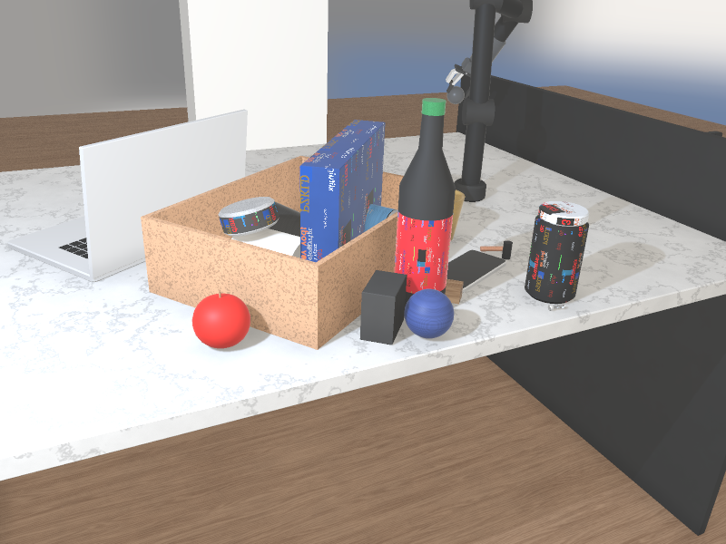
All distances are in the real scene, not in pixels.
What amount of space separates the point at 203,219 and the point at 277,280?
258 mm

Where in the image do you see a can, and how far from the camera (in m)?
[249, 216], 0.943 m

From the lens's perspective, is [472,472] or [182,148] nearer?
[182,148]

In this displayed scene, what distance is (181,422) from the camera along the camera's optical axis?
0.74m

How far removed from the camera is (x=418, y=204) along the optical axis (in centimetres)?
87.4

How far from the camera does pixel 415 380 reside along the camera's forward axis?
192.2 centimetres

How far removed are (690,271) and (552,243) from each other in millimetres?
332

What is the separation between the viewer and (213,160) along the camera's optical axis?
113.9cm

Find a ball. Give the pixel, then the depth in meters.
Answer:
(428, 314), 0.858 meters

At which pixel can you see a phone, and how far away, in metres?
(474, 267), 1.091 metres

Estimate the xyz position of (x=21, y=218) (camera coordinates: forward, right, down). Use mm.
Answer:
(1240, -639, -99)

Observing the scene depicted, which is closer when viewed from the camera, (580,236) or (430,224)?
(430,224)

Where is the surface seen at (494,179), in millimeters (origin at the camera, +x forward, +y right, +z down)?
(1572, 311, -221)

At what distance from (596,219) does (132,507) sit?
1.16 m

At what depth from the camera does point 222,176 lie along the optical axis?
1.17 m

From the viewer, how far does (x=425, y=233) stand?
88.9cm

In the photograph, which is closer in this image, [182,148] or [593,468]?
[182,148]

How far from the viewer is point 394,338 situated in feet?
2.90

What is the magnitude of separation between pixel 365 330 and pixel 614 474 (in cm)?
101.9

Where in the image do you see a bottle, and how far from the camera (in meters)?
[426,208], 0.874 meters

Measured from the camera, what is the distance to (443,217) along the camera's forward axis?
2.905 feet
